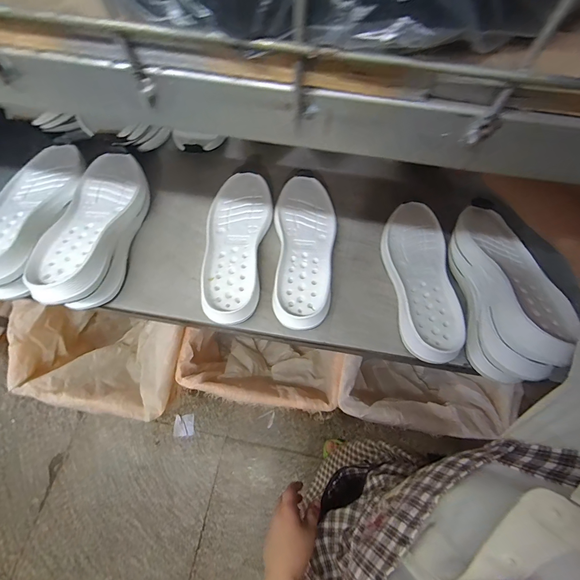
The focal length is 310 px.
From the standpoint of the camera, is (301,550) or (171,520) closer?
(301,550)

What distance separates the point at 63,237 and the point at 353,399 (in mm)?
749

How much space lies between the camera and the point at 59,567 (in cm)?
112.5

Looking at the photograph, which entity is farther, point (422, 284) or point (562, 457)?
point (422, 284)

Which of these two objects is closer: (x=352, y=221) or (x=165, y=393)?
(x=352, y=221)

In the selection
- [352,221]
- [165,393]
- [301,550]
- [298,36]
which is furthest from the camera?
[165,393]

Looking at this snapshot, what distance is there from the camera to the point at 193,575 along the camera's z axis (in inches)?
43.95

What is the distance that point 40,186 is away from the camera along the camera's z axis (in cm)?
52.7

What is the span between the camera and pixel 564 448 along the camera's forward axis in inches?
8.72

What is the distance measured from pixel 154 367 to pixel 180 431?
54.8 cm

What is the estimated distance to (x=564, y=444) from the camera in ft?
0.734

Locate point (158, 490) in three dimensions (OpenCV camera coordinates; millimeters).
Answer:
(-521, 793, 1210)

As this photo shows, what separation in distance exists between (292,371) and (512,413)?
634 millimetres

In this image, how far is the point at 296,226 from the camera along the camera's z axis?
1.765 feet

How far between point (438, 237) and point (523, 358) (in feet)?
0.788

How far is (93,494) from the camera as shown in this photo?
1.204 metres

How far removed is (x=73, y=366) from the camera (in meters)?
0.960

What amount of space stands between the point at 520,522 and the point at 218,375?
2.885 ft

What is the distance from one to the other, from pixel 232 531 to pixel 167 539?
241 millimetres

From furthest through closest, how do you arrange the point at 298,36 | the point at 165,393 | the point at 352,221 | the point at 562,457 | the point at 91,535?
the point at 91,535 → the point at 165,393 → the point at 352,221 → the point at 562,457 → the point at 298,36

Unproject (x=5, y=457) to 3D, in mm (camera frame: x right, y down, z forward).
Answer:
(-1175, 691, 1263)

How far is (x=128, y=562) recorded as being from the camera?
113.1 centimetres

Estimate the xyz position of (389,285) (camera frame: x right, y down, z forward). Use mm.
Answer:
(166, -7, 510)
